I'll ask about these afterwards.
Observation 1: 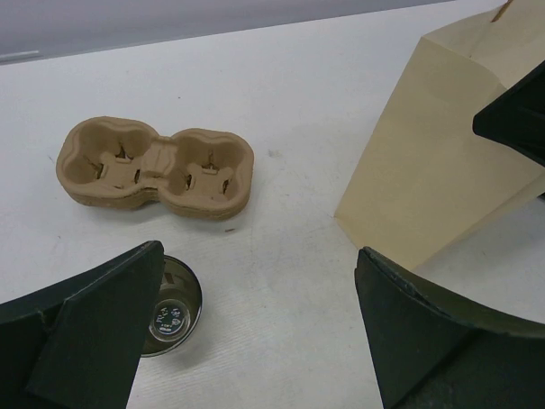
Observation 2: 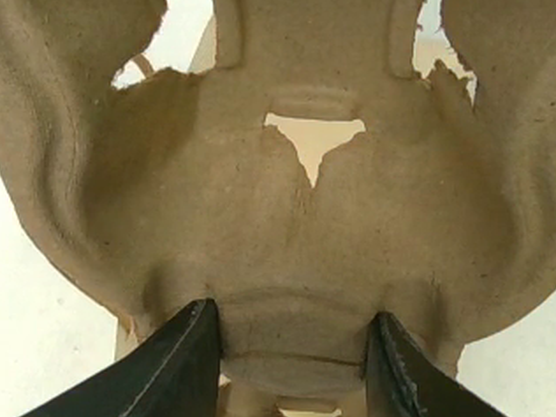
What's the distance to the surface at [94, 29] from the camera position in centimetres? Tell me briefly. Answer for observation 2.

Depth: 12.2 centimetres.

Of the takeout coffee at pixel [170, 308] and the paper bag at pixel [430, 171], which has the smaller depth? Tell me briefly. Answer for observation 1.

the paper bag

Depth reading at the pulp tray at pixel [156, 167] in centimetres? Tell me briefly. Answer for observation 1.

Looks like 39.5 centimetres.

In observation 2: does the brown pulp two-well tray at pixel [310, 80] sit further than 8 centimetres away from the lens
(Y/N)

Y.

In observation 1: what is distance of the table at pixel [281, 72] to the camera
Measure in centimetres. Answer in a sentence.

I'd estimate 57.2 centimetres.

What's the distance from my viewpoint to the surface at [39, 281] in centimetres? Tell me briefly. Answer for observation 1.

39.2 centimetres.

